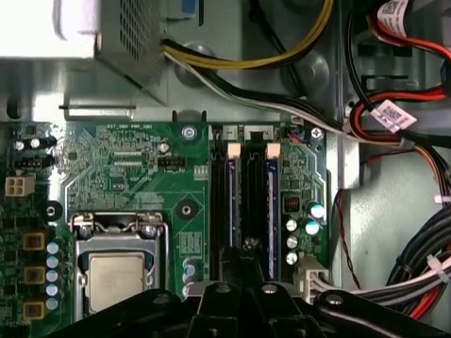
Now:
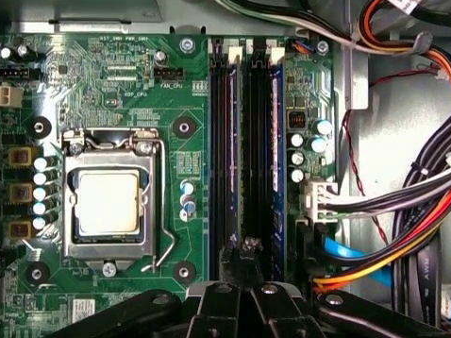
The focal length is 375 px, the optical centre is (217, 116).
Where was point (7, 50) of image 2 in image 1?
[20, 143]
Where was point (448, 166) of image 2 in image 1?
[429, 268]
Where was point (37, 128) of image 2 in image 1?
[49, 212]
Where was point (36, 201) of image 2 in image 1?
[48, 283]
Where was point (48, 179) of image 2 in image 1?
[60, 261]
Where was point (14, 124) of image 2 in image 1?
[27, 207]
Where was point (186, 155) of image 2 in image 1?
[188, 235]
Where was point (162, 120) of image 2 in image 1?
[166, 203]
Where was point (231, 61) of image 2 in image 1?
[230, 157]
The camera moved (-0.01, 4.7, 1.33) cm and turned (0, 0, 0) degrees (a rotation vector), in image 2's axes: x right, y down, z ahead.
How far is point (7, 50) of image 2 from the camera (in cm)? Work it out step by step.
In image 1: (20, 143)
Lens distortion: small
With the camera's turn undone = (20, 143) rotated by (0, 0, 0) degrees = (20, 143)
Disparity in y = 143 - 50 = 93 px
Pixels from centre = 143 - 116 = 27 px
Depth = (focal length * move down - pixels from centre * move ahead) / disparity = (375 * 4.7 - 27 * 1.33) / 93 = (1762.5 - 35.91) / 93 = 1726.59 / 93 = 18.6 cm
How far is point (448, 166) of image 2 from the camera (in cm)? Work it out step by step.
In image 1: (429, 268)
Lens distortion: small
With the camera's turn undone = (429, 268) rotated by (0, 0, 0) degrees = (429, 268)
Disparity in y = 268 - 166 = 102 px
Pixels from centre = 268 - 116 = 152 px
Depth = (focal length * move down - pixels from centre * move ahead) / disparity = (375 * 4.7 - 152 * 1.33) / 102 = (1762.5 - 202.16) / 102 = 1560.34 / 102 = 15.3 cm
